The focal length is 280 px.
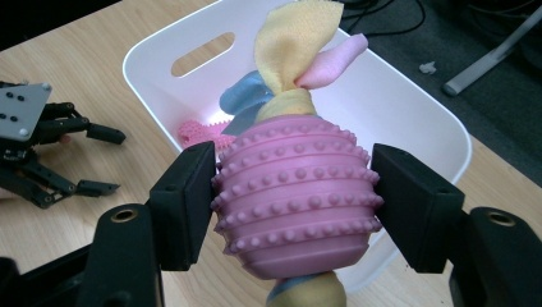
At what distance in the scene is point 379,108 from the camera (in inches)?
10.88

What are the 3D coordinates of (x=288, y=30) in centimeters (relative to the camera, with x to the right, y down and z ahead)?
(0.6, -4.2, 9.5)

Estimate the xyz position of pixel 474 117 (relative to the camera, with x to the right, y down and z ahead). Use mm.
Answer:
(913, -162, 1233)

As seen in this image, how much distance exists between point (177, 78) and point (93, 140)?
0.157 metres

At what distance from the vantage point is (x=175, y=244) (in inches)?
2.81

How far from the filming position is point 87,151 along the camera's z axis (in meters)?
0.353

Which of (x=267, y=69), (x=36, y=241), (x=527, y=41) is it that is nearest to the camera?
(x=267, y=69)

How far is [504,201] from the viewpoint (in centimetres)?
35.0

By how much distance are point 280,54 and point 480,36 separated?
1849 millimetres

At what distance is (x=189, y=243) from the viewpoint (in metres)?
0.072

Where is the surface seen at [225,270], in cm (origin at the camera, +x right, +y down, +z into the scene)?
(-4.8, 12.6, 29.8)

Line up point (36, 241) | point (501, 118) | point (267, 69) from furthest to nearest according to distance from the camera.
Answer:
point (501, 118) > point (36, 241) > point (267, 69)

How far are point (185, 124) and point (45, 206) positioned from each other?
0.163m

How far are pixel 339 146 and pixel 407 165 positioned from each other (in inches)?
0.86

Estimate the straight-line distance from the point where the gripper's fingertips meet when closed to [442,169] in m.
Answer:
0.179

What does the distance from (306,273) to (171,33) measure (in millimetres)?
252

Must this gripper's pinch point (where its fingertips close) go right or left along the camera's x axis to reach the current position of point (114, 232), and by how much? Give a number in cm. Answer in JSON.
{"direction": "left", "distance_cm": 4.3}

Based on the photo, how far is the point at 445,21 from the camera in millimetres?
1498

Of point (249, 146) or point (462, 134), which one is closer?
point (249, 146)

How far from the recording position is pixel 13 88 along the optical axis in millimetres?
234

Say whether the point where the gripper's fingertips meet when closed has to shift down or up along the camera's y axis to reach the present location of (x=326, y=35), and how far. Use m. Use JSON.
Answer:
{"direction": "up", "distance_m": 0.048}

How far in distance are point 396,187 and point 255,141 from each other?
0.044 metres

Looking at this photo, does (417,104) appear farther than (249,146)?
Yes

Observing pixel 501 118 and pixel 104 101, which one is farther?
pixel 501 118

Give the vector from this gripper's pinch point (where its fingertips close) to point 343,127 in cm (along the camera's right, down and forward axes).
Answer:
(7.8, -3.8, 22.2)

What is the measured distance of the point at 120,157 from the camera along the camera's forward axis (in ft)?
1.151

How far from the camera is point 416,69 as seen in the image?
4.373 feet
